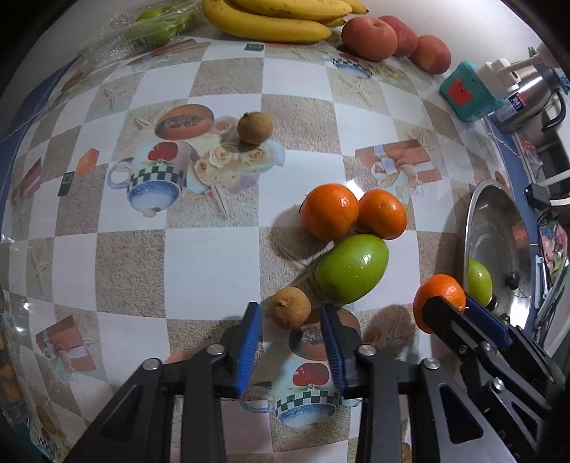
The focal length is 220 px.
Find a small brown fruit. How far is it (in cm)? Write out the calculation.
Position in the image: (290, 307)
Edges: (275, 293), (305, 322)
Span in the image = √((305 - 275)² + (322 - 293)²) = 42 px
Physical span ≈ 2.4 cm
Distance = focal length × physical span / span in the image = 220 × 2.4 / 42 = 12.6 cm
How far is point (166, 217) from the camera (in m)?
0.136
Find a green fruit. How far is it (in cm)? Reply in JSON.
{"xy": [352, 268], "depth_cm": 11.9}
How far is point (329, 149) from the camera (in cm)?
16.2
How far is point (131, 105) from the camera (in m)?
0.136
